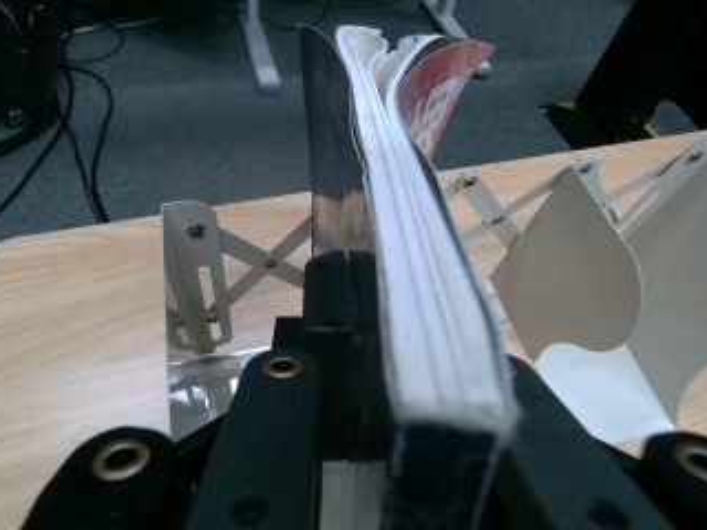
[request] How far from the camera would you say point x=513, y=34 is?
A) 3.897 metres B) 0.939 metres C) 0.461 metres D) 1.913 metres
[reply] D) 1.913 metres
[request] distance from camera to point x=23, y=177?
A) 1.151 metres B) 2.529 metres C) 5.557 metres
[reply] A) 1.151 metres
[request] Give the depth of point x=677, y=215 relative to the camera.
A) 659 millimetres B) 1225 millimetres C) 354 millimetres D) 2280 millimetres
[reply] C) 354 millimetres
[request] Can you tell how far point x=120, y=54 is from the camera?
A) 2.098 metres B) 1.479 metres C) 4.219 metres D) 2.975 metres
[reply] B) 1.479 metres
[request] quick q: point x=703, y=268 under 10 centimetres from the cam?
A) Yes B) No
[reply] B) No
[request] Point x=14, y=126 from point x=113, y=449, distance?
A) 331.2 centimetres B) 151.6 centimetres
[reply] B) 151.6 centimetres
